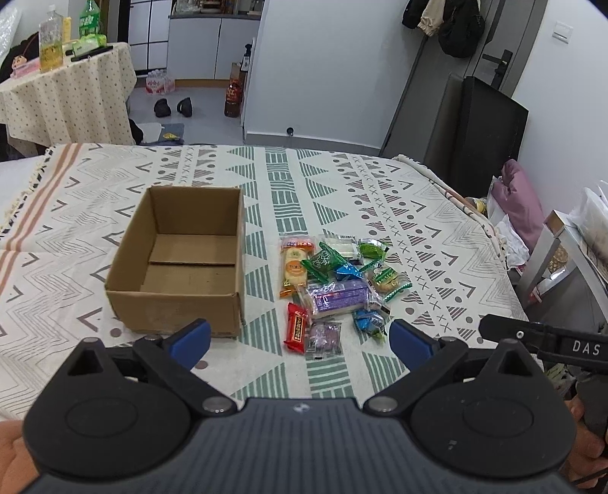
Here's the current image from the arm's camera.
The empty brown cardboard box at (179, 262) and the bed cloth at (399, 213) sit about 48.0 centimetres from each other.
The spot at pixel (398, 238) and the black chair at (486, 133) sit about 56.1 centimetres from each other.
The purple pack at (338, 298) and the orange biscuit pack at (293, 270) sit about 8.3 centimetres from each other.
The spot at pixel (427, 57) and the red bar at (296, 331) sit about 168.9 centimetres from each other.
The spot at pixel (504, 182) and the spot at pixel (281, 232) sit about 74.6 centimetres from each other.
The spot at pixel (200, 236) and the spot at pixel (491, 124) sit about 92.1 centimetres from each other.
